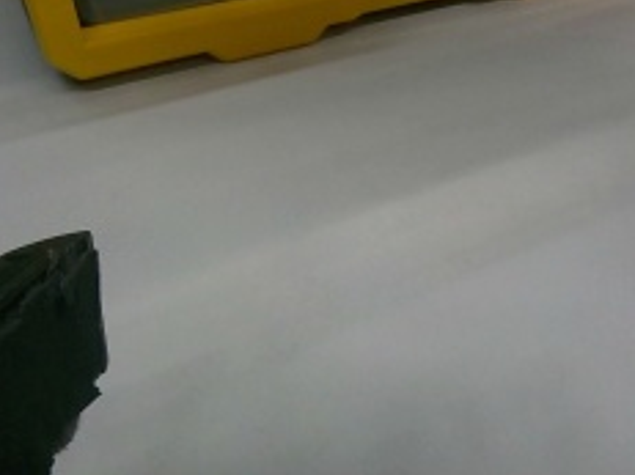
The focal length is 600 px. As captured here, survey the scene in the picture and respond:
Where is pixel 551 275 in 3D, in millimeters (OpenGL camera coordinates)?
(81, -13, -204)

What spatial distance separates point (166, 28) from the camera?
26.9 centimetres

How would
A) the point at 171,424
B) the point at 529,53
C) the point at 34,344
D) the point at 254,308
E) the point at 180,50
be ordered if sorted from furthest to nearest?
1. the point at 529,53
2. the point at 180,50
3. the point at 254,308
4. the point at 171,424
5. the point at 34,344

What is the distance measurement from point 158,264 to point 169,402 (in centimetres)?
5.2

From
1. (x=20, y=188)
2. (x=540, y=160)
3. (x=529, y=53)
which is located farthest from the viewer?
(x=529, y=53)

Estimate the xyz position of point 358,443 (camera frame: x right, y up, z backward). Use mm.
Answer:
(11, -56, -161)

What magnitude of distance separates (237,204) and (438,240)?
0.07m

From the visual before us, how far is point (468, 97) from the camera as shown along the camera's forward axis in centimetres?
28.0

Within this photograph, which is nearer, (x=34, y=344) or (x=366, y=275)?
(x=34, y=344)

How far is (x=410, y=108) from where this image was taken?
272 mm

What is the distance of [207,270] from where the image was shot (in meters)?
0.20

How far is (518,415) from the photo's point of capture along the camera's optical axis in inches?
6.58

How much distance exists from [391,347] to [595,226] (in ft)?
0.32

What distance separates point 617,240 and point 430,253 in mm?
72

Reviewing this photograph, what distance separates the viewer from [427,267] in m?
0.20

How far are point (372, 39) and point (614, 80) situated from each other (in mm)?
126

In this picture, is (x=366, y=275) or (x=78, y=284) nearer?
(x=78, y=284)

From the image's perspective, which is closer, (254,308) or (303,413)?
(303,413)

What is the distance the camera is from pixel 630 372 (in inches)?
6.99

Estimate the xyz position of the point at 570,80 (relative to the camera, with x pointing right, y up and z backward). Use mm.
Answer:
(127, 79, -293)

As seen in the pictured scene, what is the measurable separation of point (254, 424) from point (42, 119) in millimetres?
171

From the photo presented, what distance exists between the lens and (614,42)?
0.32 meters

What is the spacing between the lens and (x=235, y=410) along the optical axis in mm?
167
